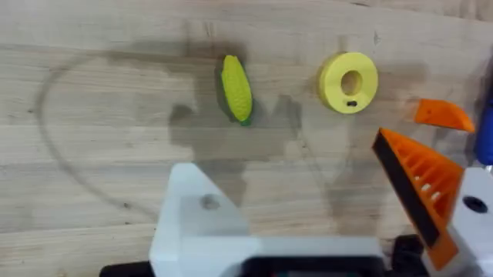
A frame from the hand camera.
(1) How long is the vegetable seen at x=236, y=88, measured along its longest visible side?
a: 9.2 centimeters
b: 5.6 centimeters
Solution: a: 9.2 centimeters
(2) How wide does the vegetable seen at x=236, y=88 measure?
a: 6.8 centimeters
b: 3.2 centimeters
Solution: b: 3.2 centimeters
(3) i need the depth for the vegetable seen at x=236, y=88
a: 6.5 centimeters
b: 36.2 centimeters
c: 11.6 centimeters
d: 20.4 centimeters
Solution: b: 36.2 centimeters
